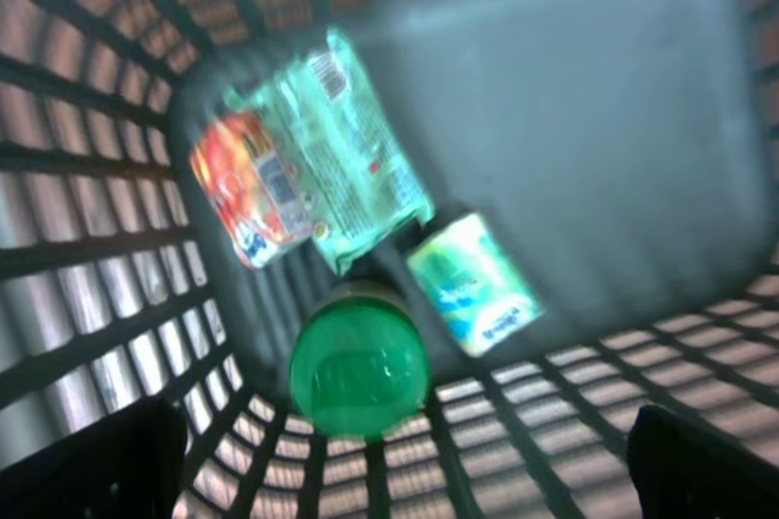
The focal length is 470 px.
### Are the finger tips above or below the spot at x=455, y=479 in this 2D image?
above

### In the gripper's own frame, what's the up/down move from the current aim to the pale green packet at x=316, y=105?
3.4cm up

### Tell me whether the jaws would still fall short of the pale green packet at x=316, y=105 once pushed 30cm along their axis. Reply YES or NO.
NO

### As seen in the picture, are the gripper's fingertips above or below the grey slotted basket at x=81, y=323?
below

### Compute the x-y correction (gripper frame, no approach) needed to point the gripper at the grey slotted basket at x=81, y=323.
12.0cm to the left, 2.6cm down

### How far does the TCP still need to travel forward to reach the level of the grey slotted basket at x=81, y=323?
about 7.5cm

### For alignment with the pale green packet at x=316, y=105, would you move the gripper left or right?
left

